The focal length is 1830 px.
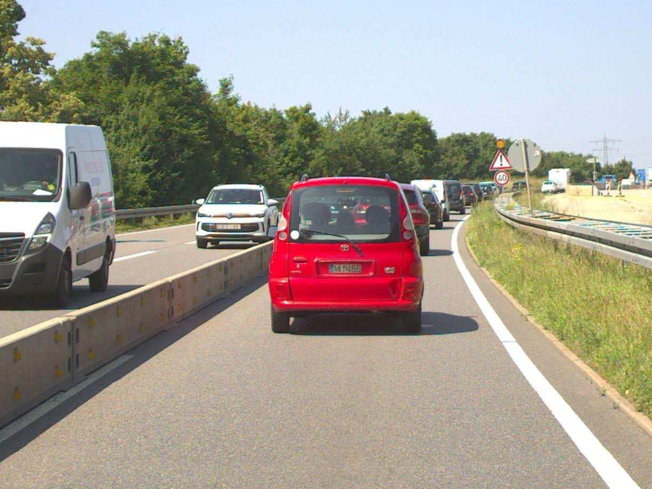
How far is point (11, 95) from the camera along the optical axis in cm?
6562

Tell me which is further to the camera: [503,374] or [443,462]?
[503,374]

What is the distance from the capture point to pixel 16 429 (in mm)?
11582

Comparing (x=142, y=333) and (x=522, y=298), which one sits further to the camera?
(x=522, y=298)

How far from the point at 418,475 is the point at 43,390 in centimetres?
351

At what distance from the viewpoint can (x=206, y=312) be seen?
2213 centimetres

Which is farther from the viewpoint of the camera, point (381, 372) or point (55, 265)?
point (55, 265)

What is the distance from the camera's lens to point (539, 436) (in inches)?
450

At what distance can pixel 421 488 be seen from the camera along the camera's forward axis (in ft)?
31.0

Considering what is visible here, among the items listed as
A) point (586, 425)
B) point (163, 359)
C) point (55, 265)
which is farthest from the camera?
point (55, 265)

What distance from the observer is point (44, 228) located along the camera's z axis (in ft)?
79.1

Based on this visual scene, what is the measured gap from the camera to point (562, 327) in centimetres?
1914

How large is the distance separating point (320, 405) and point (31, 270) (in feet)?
38.5

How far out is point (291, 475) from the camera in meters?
9.73

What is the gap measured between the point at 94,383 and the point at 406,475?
496cm

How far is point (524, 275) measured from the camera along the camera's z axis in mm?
27317

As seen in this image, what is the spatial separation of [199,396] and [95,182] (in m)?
11.9

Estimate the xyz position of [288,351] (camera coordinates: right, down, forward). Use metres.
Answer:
(-0.35, 1.00, 17.19)

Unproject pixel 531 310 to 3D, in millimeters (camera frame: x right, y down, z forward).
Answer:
(2561, 820, 22664)

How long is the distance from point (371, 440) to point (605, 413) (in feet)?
6.83

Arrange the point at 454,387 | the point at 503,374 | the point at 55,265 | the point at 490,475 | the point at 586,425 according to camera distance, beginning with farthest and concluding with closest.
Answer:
the point at 55,265 → the point at 503,374 → the point at 454,387 → the point at 586,425 → the point at 490,475

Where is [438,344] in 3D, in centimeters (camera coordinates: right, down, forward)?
(112, 100, 1834)

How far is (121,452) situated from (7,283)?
13.8 meters
